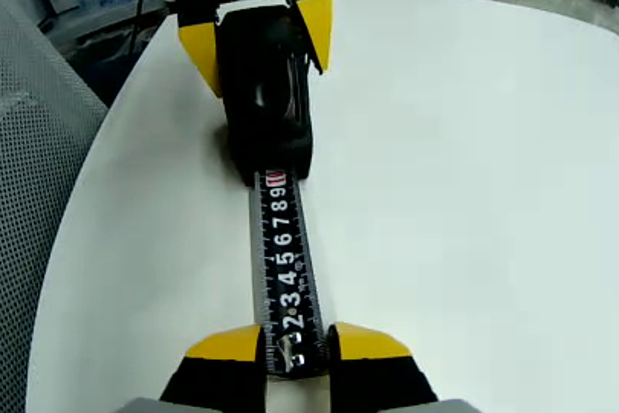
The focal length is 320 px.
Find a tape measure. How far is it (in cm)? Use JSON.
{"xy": [292, 325], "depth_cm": 12.0}
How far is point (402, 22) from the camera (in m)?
0.371
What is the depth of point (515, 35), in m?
0.369
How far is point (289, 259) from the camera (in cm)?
14.1
